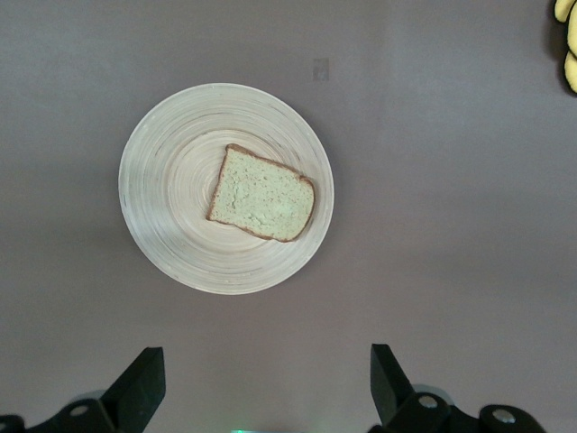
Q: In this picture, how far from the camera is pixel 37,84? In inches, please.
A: 18.7 inches
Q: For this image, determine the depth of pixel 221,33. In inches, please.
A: 18.6 inches
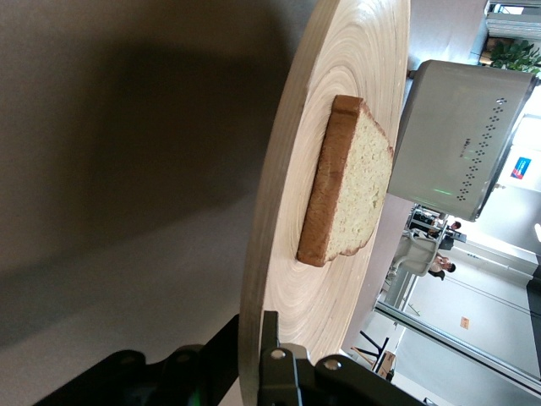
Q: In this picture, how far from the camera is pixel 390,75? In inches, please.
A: 9.8 inches
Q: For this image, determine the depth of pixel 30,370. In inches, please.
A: 6.2 inches
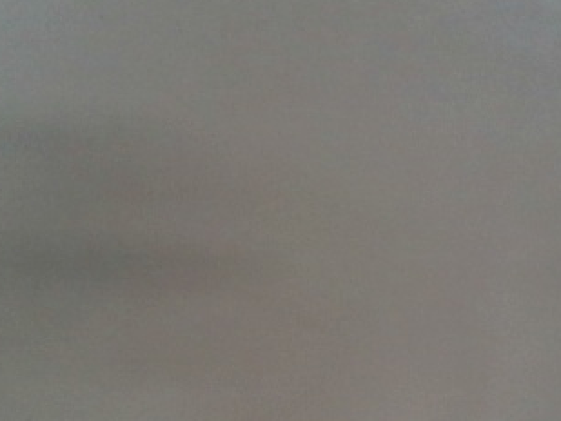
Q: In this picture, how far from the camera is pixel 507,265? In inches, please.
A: 21.8 inches
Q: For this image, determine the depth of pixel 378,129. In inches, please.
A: 20.9 inches
